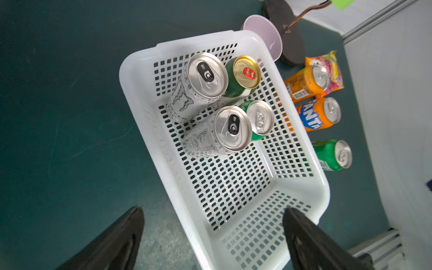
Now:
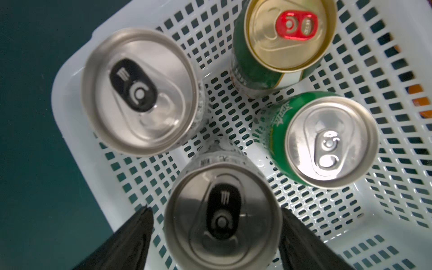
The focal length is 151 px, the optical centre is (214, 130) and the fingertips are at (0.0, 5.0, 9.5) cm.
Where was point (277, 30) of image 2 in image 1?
[243, 73]
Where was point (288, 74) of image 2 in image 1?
[247, 89]
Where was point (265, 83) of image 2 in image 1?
[236, 93]
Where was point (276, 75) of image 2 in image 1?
[242, 89]
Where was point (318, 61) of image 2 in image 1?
[255, 88]
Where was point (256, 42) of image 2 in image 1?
[236, 74]
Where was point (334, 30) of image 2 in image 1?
[260, 79]
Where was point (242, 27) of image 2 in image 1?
[232, 67]
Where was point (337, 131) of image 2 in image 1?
[261, 114]
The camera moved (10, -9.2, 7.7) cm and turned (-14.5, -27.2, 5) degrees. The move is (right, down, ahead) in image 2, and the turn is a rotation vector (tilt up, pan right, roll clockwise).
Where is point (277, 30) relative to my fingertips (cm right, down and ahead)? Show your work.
Match in image 1: (243, 73)
Lens distortion: small
With the camera's turn undone = (243, 73) rotated by (14.5, 27.2, -5) degrees = (337, -8)
Parallax in x = 337 - 277 = 60 px
Pixels from centre = 337 - 214 = 123 px
Depth = (focal length * move right - pixels from centre * move ahead) / parallax = (151 * 10 - 123 * 7.7) / 60 = (1510 - 947.1) / 60 = 562.9 / 60 = 9.4 cm
Right of the camera: about 4.0 cm
Down from the camera: about -5.8 cm
From the fingertips = (right, down, depth) - fingertips = (4.0, -5.8, 9.4) - (0.0, 5.0, 9.5) = (4.0, -10.8, -0.1) cm
Would closing now pinch that exact spot? no
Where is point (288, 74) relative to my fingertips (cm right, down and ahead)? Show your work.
Match in image 1: (247, 89)
Lens distortion: small, but non-square pixels can throw off triangulation
Depth by eye: about 9.7 cm
Right of the camera: about 4.8 cm
Down from the camera: about -3.4 cm
From the fingertips = (right, down, depth) - fingertips = (4.8, -3.4, 9.7) - (0.0, 5.0, 9.5) = (4.8, -8.4, 0.2) cm
Would closing now pinch that exact spot? no
